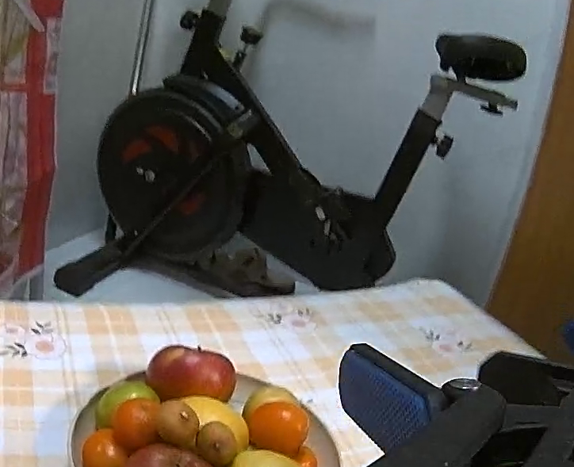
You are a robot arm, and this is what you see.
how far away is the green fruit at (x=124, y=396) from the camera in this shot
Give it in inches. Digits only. 15.7
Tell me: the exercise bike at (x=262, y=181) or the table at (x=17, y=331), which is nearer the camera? table
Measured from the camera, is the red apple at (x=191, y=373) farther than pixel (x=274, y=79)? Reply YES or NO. NO
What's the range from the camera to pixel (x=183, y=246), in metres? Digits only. 1.599
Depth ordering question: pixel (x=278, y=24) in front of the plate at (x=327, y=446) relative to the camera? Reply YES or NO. NO
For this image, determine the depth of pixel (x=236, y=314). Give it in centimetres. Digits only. 63.0
